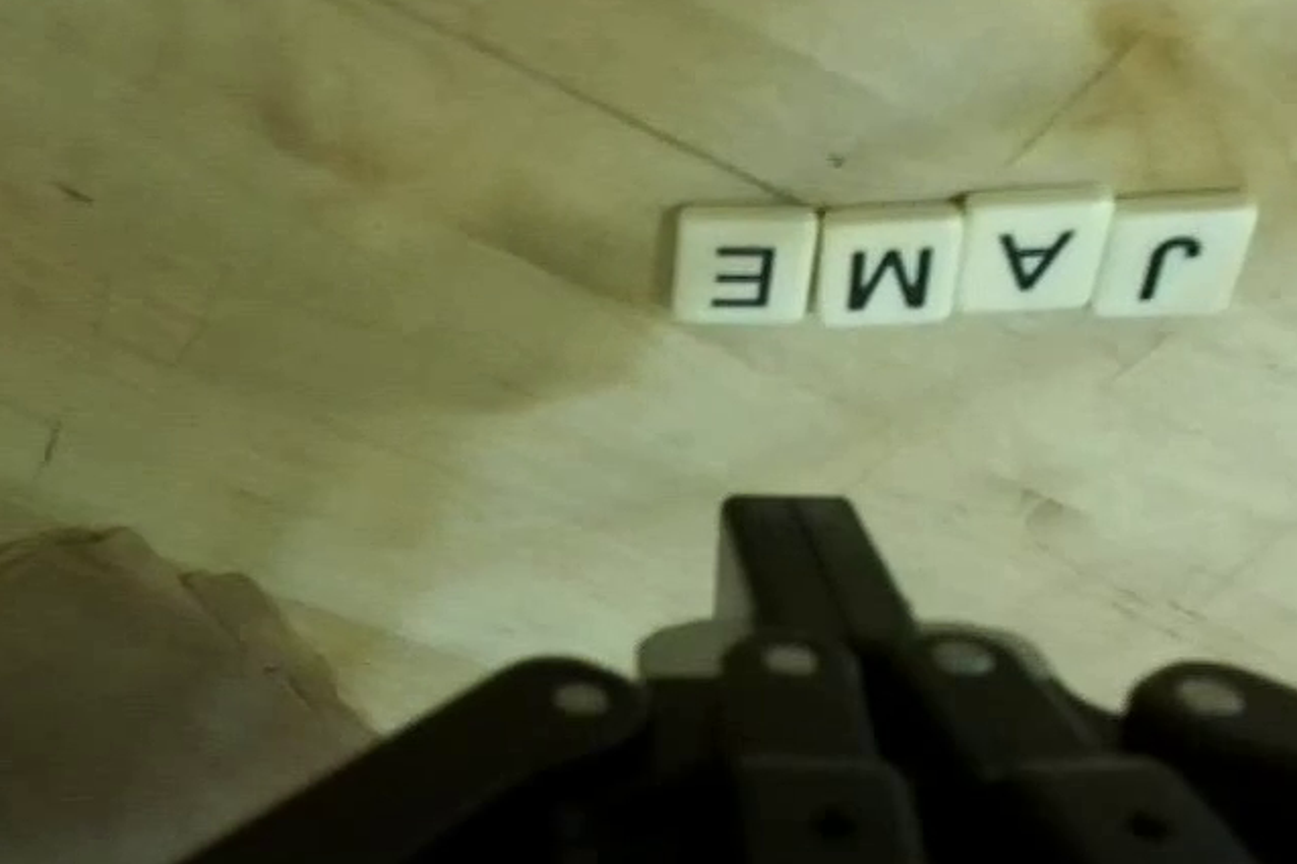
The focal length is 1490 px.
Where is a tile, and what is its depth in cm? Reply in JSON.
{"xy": [1037, 228], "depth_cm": 19.5}
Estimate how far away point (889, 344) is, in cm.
21.8
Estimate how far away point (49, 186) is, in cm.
20.2
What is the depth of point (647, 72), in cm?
18.4
